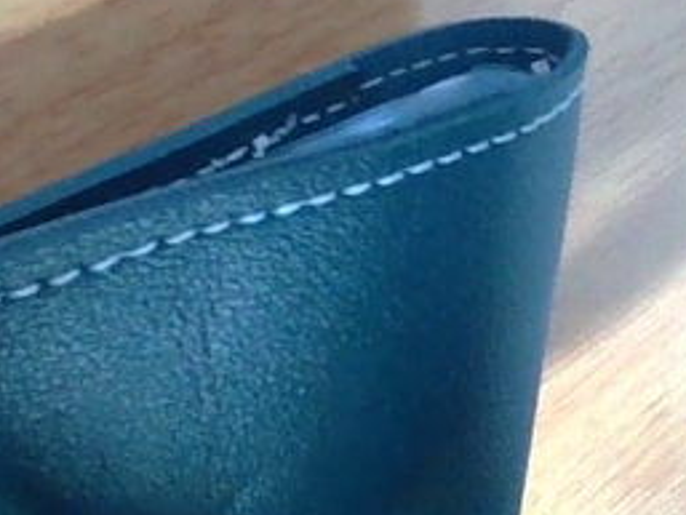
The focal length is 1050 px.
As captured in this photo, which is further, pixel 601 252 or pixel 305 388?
pixel 601 252

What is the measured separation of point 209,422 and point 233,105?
0.093 ft

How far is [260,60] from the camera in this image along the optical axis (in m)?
0.094

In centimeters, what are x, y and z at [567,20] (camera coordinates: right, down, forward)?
(2.4, -2.6, 12.6)

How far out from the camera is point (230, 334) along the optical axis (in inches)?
3.20

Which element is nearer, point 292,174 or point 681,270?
point 292,174

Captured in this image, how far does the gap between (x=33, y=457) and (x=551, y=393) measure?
4.22 inches

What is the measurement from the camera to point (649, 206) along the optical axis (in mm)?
162

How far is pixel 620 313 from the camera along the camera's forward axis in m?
0.171

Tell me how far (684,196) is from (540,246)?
73 millimetres

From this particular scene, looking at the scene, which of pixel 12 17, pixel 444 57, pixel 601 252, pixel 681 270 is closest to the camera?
pixel 12 17

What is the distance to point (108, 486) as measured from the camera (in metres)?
0.080

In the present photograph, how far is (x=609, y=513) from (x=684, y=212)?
67 millimetres

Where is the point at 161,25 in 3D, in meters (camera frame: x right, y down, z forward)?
(-0.015, -0.018, 0.085)

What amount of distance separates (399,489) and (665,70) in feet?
0.240

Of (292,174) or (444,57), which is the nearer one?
(292,174)

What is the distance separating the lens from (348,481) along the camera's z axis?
0.099 metres

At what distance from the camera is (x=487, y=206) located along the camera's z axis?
9.4cm

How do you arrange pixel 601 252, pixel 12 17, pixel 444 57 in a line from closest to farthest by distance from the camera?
pixel 12 17 < pixel 444 57 < pixel 601 252

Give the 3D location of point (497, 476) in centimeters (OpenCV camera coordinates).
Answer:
(1.7, 2.5, 11.9)

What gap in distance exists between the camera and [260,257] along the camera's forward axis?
8.0 centimetres

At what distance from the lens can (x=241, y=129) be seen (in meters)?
0.091
